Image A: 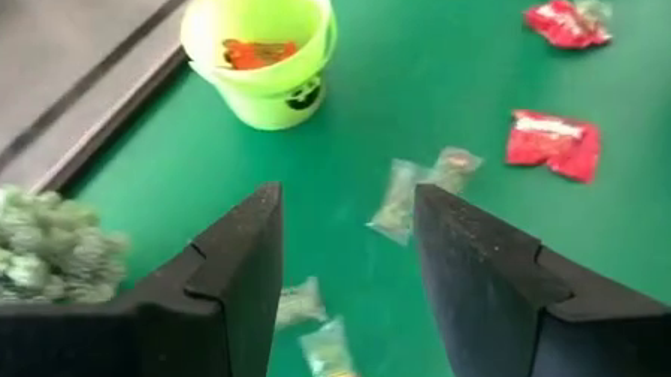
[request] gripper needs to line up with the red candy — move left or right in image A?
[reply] Right.
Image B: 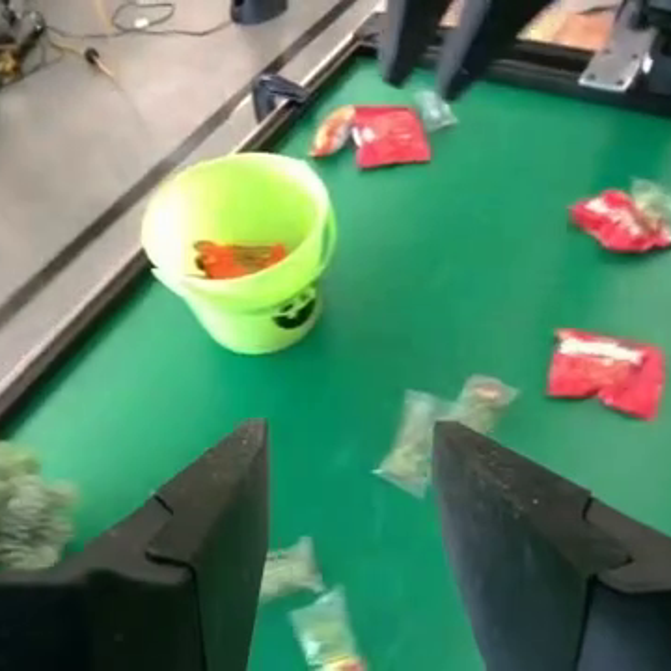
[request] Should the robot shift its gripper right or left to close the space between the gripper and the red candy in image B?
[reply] Right.
